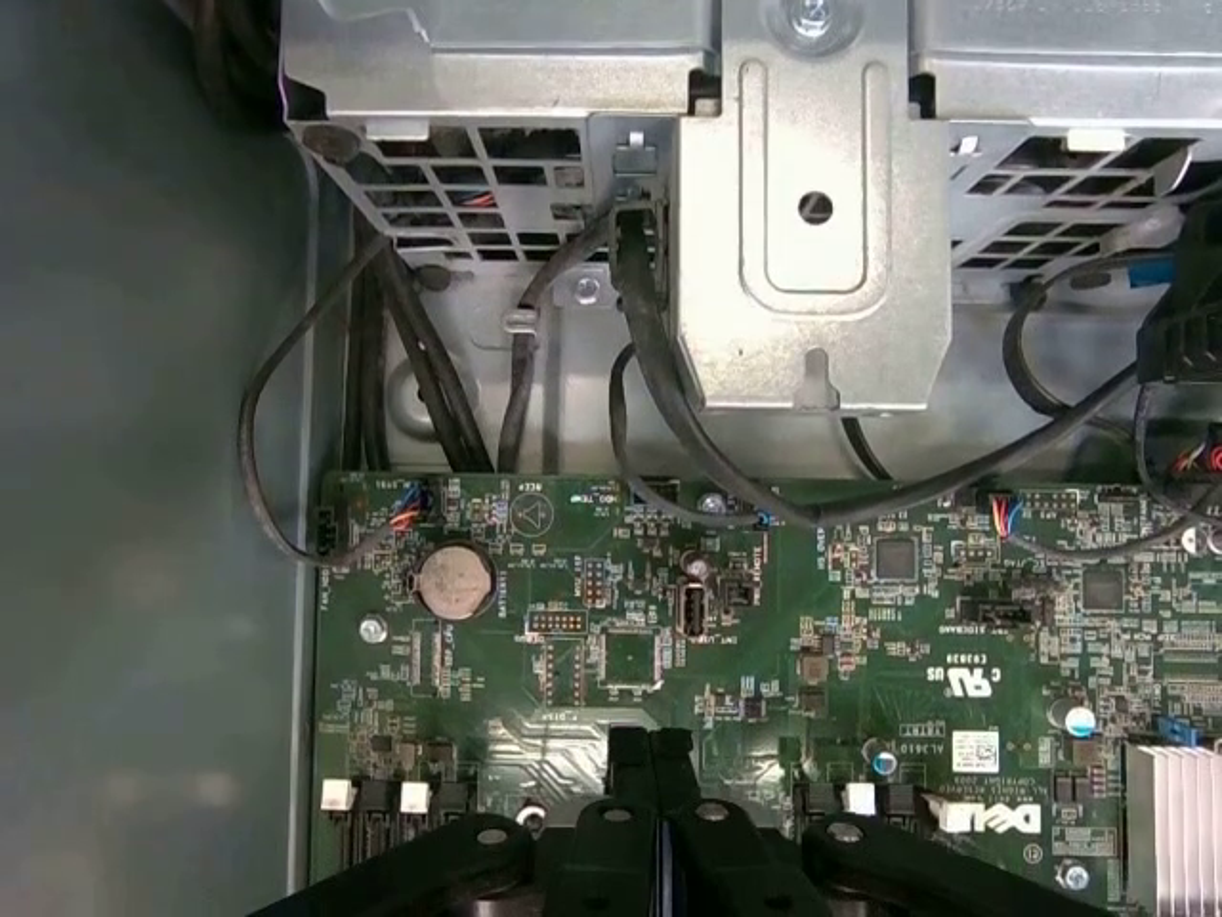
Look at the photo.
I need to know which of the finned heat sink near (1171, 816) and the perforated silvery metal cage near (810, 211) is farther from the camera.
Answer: finned heat sink
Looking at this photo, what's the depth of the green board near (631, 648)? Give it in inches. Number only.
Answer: 8.3
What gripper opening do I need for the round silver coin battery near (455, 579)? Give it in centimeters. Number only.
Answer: 2.1
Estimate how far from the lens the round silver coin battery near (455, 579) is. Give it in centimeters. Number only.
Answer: 20.7
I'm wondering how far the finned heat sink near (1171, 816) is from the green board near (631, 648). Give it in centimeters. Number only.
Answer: 14.9
